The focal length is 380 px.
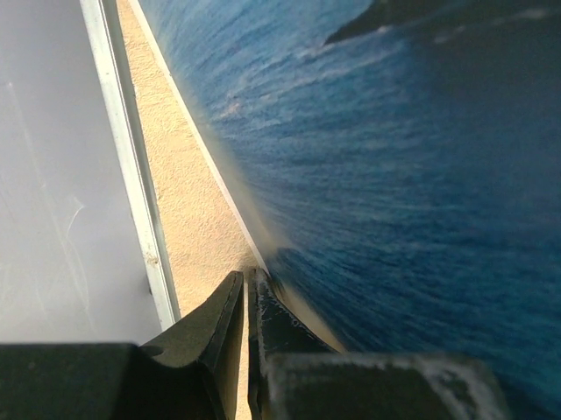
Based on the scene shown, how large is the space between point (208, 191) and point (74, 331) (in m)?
0.113

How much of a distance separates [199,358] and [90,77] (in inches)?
6.33

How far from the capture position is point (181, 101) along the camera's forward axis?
0.127 metres

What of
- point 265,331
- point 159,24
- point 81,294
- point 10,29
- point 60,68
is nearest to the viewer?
point 265,331

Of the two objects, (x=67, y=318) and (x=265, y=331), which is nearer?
(x=265, y=331)

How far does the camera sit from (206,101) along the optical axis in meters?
0.117

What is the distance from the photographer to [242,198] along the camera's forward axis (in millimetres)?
127

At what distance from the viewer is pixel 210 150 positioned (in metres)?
0.129

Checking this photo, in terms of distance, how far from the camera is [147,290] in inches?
9.29

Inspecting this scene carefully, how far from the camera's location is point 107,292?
20.4cm

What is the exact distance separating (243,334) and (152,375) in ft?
0.294

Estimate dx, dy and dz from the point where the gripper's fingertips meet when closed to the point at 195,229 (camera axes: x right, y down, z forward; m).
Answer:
(-0.021, -0.019, 0.002)

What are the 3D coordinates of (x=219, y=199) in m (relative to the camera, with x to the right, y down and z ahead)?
(-0.023, -0.004, 0.140)

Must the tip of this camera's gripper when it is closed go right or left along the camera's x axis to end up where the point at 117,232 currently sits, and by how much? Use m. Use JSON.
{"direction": "left", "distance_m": 0.078}

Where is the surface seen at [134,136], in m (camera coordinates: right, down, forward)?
(-0.065, -0.033, 0.166)

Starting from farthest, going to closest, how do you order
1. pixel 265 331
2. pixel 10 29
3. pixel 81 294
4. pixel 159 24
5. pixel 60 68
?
pixel 81 294
pixel 60 68
pixel 10 29
pixel 159 24
pixel 265 331

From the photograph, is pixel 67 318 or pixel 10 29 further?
pixel 67 318

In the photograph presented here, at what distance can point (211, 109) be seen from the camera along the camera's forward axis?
0.117 m

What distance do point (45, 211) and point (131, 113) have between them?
59 mm

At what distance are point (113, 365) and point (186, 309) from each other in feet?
0.482

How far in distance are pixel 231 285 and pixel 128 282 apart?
0.124 metres

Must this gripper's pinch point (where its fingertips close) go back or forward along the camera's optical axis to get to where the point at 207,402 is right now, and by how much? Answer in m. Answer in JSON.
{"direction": "back", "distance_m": 0.093}

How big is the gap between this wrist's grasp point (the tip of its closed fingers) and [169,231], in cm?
3.9

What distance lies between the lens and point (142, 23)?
12.2 cm

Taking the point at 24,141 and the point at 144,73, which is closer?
the point at 144,73

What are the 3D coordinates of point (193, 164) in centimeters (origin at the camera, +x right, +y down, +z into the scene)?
(-3.2, -1.7, 13.7)

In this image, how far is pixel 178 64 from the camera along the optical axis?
120 millimetres
